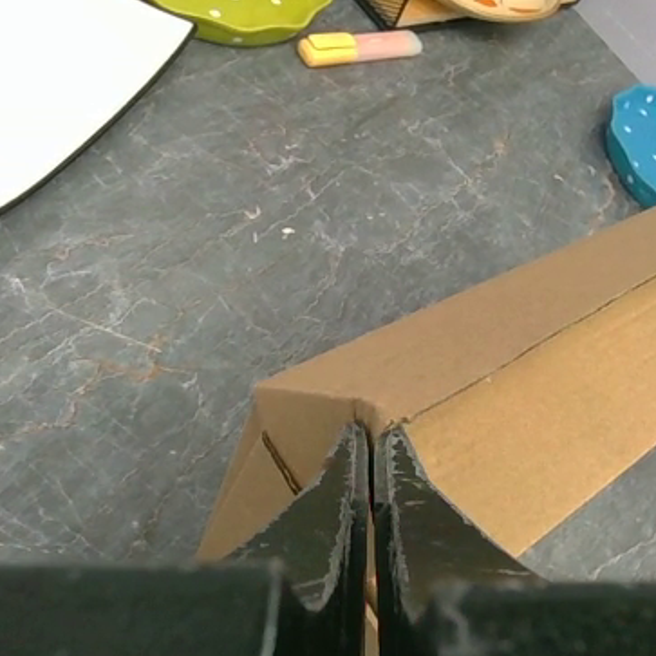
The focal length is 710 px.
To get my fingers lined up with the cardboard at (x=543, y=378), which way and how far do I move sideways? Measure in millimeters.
right: 53 millimeters
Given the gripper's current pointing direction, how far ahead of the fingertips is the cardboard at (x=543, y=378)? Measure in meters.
~0.056 meters
